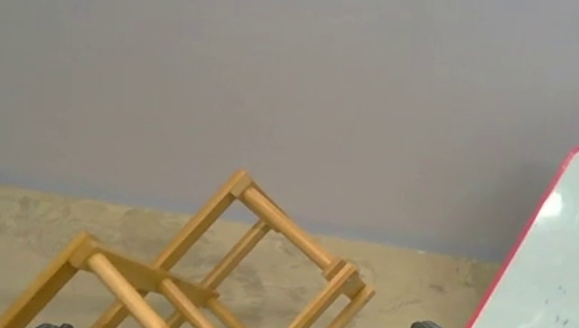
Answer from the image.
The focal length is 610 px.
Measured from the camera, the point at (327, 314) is 74.0 centimeters away.
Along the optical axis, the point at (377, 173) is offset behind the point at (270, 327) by 11.6 centimeters.
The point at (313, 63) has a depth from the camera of 70.8 centimeters.
